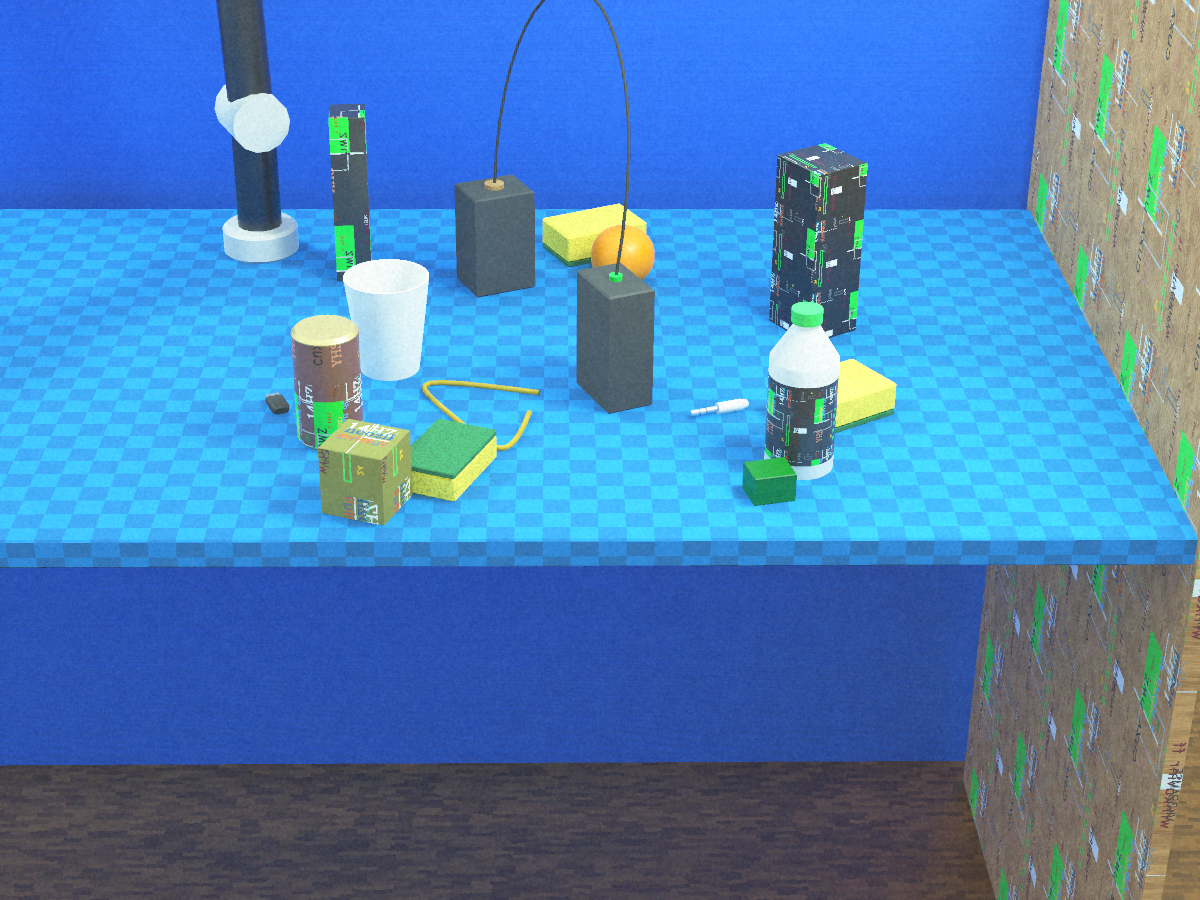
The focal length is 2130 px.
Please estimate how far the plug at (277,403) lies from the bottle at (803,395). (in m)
0.55 m
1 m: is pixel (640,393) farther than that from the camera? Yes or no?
yes
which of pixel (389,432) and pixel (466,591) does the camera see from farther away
pixel (466,591)
